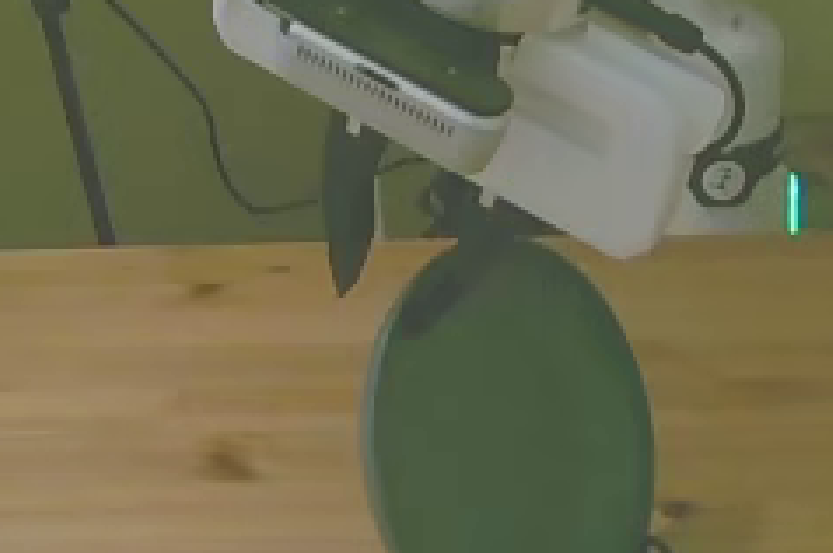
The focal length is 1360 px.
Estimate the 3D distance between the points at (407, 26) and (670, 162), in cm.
11.1
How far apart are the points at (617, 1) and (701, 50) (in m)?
0.03
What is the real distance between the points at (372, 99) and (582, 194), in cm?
9.2
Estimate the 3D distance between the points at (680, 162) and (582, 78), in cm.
5.0
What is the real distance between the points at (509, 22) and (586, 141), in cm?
5.6
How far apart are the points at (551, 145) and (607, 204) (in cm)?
3.0
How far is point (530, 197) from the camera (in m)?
0.52
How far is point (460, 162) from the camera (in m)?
0.53
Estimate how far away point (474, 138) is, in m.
0.52
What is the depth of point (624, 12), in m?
0.48
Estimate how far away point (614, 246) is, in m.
0.52
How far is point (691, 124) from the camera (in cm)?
49.1
